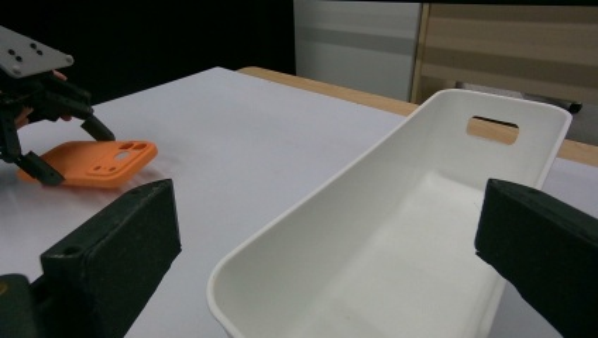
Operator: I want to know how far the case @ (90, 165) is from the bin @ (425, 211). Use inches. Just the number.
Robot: 13.5
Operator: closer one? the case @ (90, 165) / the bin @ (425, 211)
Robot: bin
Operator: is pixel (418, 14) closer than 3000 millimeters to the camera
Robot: yes
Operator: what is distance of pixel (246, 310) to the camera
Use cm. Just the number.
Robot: 15.5
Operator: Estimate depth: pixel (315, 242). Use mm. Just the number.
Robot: 190
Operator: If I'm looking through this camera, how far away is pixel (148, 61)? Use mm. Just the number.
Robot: 1125
